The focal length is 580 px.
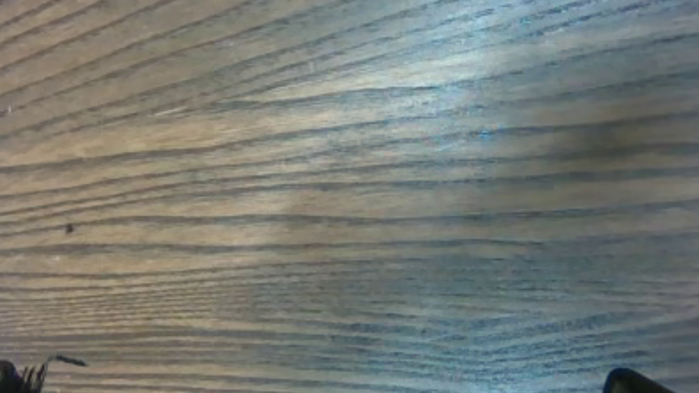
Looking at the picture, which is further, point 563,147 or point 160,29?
point 160,29

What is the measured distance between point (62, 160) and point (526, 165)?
155 mm

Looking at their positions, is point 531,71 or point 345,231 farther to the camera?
point 345,231

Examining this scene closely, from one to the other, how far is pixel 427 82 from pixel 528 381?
0.289 ft

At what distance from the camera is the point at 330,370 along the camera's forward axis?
0.598ft

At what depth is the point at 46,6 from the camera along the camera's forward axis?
0.188 metres

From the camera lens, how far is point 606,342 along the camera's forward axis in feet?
0.511

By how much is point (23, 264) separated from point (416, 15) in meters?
0.171

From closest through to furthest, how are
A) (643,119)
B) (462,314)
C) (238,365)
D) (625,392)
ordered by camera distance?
(625,392)
(643,119)
(462,314)
(238,365)

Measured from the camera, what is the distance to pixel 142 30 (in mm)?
179

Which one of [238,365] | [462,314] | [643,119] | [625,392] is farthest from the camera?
[238,365]

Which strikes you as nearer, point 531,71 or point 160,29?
point 531,71

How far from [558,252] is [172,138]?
12.1 cm

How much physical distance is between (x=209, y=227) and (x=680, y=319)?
13.6cm

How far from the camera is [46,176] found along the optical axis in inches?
7.94

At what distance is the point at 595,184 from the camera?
0.488 ft

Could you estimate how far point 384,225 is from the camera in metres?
0.167

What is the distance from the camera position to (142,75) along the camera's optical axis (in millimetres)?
182

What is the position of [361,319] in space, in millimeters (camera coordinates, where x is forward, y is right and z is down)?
(175, 4, 37)

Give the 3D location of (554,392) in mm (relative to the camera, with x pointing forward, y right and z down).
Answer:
(162, 57, 54)

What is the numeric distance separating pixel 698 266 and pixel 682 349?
0.022 meters

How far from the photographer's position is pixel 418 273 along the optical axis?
0.549 ft

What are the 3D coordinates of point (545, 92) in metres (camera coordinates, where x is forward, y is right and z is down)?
(0.148, 0.050, -0.026)
